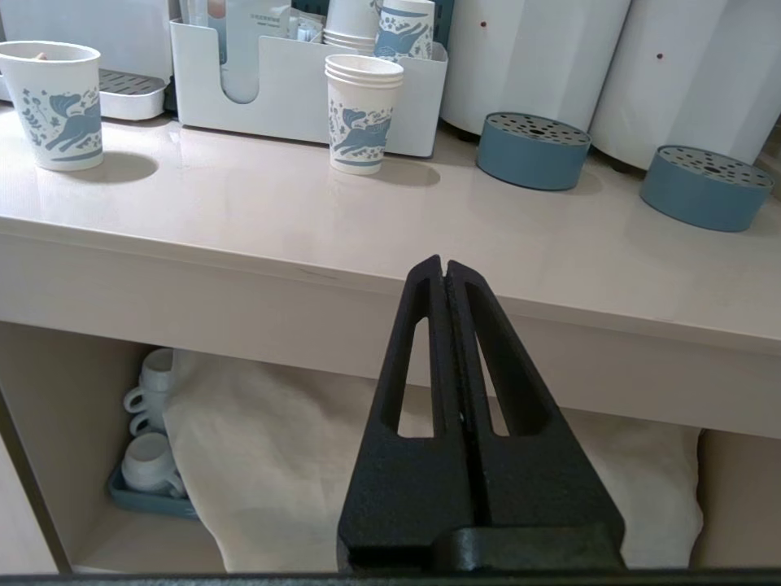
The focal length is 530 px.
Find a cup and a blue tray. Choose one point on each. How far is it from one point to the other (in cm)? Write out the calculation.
Cup: pixel (49, 70), depth ~ 39.5 cm
Blue tray: pixel (135, 501), depth ~ 71.8 cm
Difference across the image ~ 45.6 cm
Depth difference = 71.8 - 39.5 = 32.3 cm
Total distance = sqrt(difference across the image**2 + depth difference**2) = sqrt(45.6**2 + 32.3**2) = 55.9 cm
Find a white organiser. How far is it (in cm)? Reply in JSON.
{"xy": [284, 115], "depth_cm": 56.5}
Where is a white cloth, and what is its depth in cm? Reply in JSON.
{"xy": [265, 420], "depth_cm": 67.8}
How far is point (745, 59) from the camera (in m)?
0.551
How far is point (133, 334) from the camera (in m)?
0.432
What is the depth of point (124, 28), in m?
0.600
